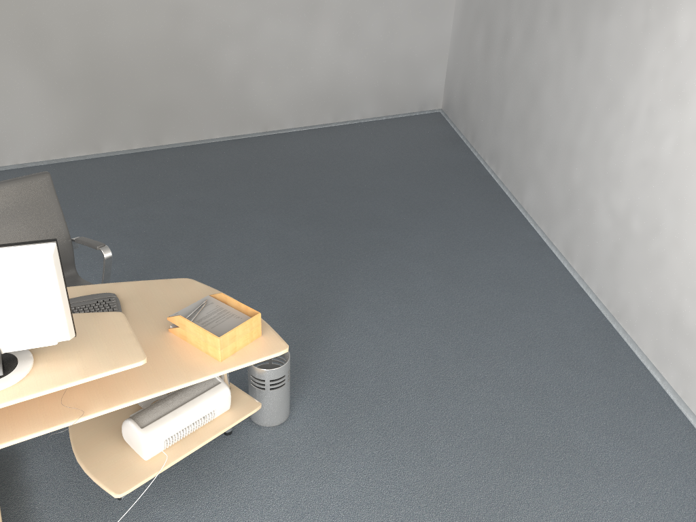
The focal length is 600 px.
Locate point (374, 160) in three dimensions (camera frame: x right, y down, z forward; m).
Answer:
(0.29, -1.09, 6.52)

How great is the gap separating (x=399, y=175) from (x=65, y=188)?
3.16 m

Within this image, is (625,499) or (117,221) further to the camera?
(117,221)

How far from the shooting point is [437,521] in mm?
2606

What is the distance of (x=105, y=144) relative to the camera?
6157 mm

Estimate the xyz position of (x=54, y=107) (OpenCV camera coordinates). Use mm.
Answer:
(-2804, -1462, 5750)

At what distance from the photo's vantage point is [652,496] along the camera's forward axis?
9.13 feet

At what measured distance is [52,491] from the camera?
2.63 m

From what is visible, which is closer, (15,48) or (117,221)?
(117,221)

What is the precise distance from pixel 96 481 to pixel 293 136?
525cm

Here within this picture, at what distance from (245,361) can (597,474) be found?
1.79 metres

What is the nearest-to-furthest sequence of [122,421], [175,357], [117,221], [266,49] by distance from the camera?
[175,357], [122,421], [117,221], [266,49]

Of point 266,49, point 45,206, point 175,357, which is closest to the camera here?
point 175,357

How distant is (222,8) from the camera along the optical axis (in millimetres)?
6181

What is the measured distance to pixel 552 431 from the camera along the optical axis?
123 inches

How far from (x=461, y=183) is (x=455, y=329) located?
2562mm

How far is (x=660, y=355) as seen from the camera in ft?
11.6

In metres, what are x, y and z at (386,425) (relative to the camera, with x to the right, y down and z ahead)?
(0.20, 0.84, 3.09)

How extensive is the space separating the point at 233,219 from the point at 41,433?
10.6ft

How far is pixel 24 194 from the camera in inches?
117

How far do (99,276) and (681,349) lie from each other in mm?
3690

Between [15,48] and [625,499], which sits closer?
[625,499]

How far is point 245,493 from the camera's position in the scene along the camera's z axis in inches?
105
